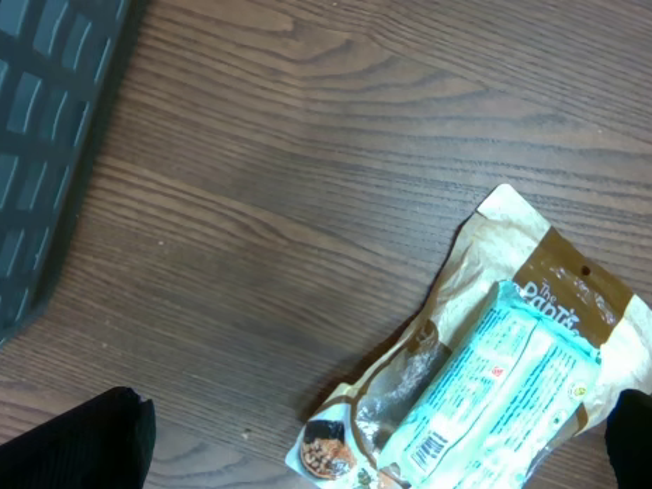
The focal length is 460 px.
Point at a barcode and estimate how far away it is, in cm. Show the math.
Location: (429, 450)
Edges: (417, 466), (441, 436)
Apparent size = sqrt((441 - 417)^2 + (466 - 436)^2) = 38 px
True size ≈ 2.2 cm
Depth = focal length * true size / apparent size = 460 * 2.2 / 38 = 26.6 cm
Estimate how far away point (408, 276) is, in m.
0.301
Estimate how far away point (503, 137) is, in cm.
29.6
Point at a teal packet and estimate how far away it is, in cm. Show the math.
Location: (498, 402)
Edges: (436, 378), (543, 450)
Apparent size = sqrt((543 - 436)^2 + (450 - 378)^2) = 129 px
True size ≈ 6.9 cm
Depth = focal length * true size / apparent size = 460 * 6.9 / 129 = 24.6 cm
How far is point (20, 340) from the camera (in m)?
0.299
